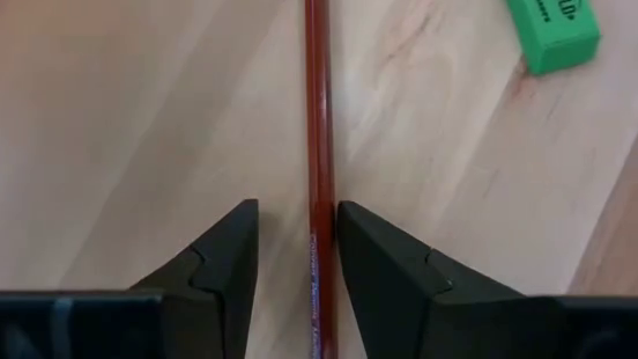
Measuring horizontal pixel position from the image's left edge, is the green eraser at (547, 0) nearer to that edge than the brown pencil at (317, 104)?
[A] yes [B] no
[B] no

In the camera image, which way should you move to go from the green eraser at (547, 0) toward the brown pencil at (317, 104), left or right?
[A] right [B] left
[B] left

If pixel rows were numbered from the bottom of the photo upward, which of the green eraser at (547, 0) or the brown pencil at (317, 104) would sit on a higher-numbered row?
[A] the brown pencil [B] the green eraser
[B] the green eraser

